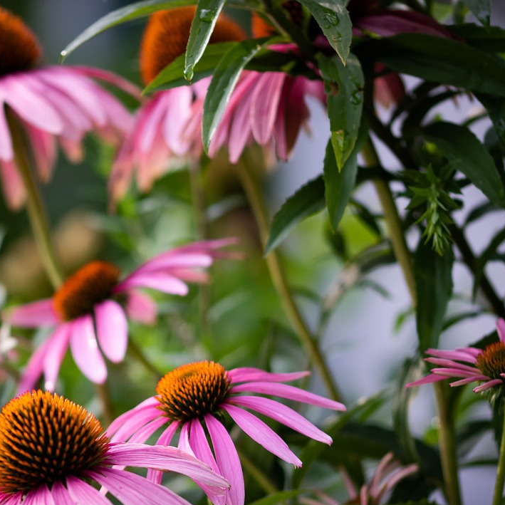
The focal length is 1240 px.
The vector from the echinacea flower at (63, 497) to the green leaf at (448, 65) has a length of 17 centimetres.
The range from the camera to the narrow pointed leaf at (342, 103) is 34 centimetres.
